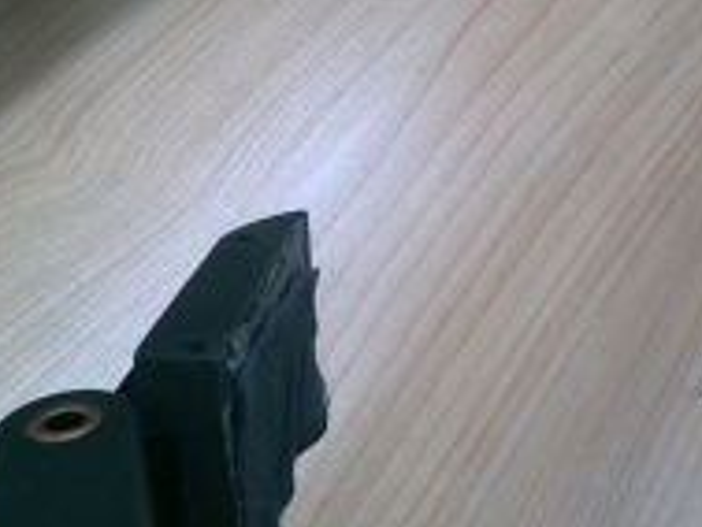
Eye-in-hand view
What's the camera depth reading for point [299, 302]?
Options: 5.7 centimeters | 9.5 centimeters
9.5 centimeters
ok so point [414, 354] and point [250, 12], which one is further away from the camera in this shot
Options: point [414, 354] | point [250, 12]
point [250, 12]
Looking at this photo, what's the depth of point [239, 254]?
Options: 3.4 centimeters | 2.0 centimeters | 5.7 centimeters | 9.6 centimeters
9.6 centimeters
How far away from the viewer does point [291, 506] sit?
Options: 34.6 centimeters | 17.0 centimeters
17.0 centimeters
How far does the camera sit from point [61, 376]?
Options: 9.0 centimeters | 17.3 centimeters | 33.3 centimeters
17.3 centimeters
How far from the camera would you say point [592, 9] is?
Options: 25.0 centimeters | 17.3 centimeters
25.0 centimeters
